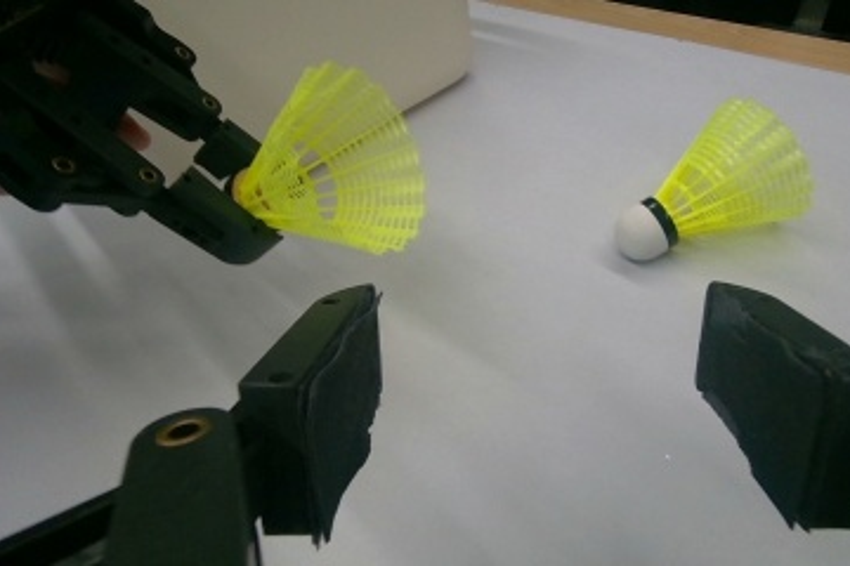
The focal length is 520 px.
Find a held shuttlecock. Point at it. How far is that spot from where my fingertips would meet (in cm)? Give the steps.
Where the fingertips would meet: pixel (537, 312), depth ≈ 11.2 cm
Held shuttlecock: pixel (338, 178), depth ≈ 19.1 cm
Forward = object depth - fingertip depth = 19.1 - 11.2 = 7.9 cm
Right of the fingertips ≈ -6.8 cm
Down from the fingertips ≈ -4.6 cm
Distance = √(forward² + right² + down²) = √(7.9² + (-6.8)² + (-4.6)²) = 11.4 cm
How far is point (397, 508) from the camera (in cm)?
18.3
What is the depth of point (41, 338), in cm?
26.2
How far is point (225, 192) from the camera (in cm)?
19.9
